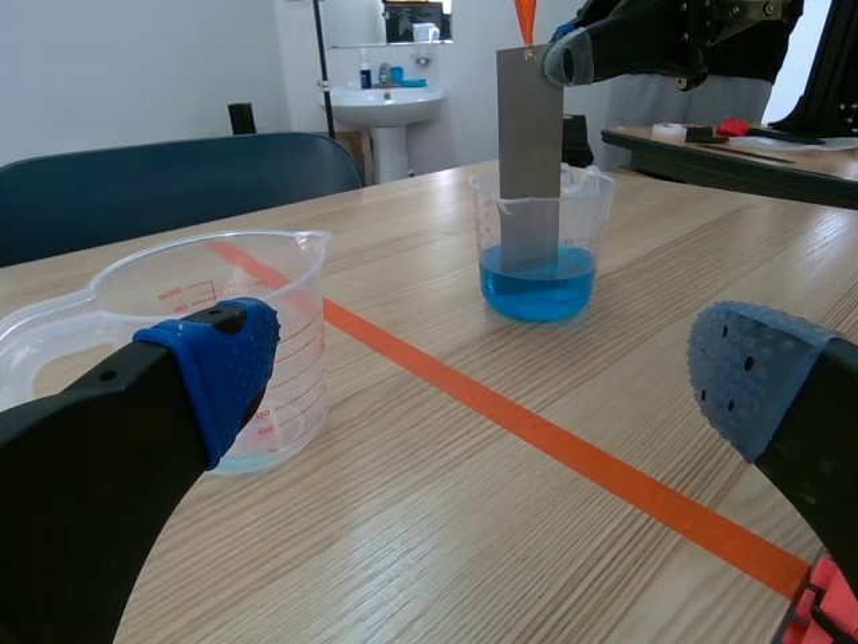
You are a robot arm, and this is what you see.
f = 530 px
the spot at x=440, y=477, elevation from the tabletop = 0.0 cm
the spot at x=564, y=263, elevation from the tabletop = 4.4 cm
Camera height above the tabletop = 16.4 cm
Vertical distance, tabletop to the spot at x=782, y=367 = 11.9 cm
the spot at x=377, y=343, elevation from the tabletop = 0.0 cm
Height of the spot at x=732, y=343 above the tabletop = 11.6 cm
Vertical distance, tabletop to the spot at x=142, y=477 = 11.1 cm
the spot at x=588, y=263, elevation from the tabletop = 4.0 cm
